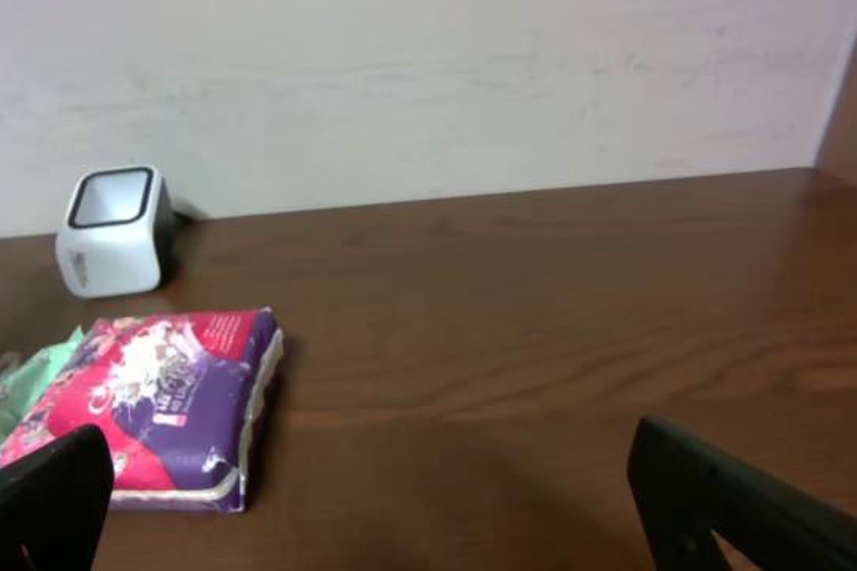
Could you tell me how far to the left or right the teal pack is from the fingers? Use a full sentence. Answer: The lateral offset of the teal pack from the gripper fingertips is 201 mm left.
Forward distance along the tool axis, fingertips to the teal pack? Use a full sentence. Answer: Along the tool axis, the teal pack sits beyond the tool tip by 163 mm.
